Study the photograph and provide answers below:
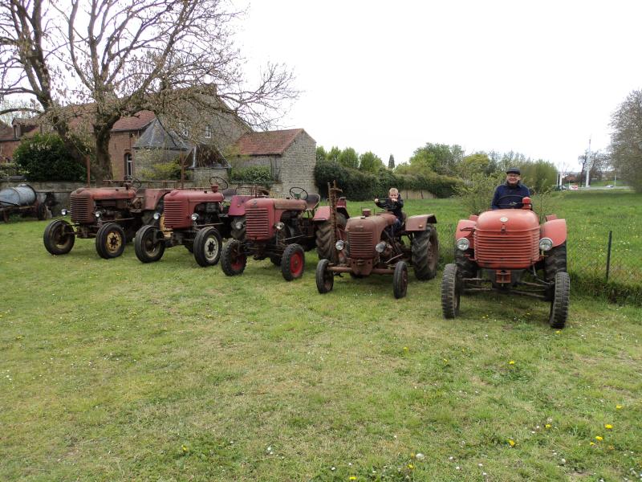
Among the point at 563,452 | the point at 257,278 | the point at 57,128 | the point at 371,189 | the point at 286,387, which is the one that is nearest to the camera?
the point at 563,452

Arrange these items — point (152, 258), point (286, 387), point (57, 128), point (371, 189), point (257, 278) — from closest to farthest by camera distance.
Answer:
1. point (286, 387)
2. point (257, 278)
3. point (152, 258)
4. point (57, 128)
5. point (371, 189)

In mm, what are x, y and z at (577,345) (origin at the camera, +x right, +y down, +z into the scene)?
(2413, 985, 4762)

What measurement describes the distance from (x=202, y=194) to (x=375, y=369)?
6.51 metres

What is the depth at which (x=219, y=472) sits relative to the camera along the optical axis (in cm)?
283

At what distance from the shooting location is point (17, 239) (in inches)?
516

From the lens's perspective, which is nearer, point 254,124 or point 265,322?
point 265,322

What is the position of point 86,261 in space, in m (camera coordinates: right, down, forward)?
(-4.57, 0.40, 9.85)

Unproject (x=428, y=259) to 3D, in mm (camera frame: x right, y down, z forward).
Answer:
(1599, 281, 7551)

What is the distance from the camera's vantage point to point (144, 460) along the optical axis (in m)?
2.97

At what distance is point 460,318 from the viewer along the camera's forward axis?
18.8 feet

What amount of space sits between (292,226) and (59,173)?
19104mm

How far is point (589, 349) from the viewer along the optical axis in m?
4.70

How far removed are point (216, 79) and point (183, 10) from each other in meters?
2.98

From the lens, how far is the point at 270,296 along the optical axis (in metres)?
7.03

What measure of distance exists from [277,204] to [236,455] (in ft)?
18.6

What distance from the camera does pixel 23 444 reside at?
3.17 m

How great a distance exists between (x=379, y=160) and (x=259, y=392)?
144 feet

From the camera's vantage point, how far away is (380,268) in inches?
280

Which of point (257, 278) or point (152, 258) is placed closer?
point (257, 278)

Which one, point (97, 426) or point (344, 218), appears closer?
point (97, 426)

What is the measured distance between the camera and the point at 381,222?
6.99 metres

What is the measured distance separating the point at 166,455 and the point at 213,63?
15643mm
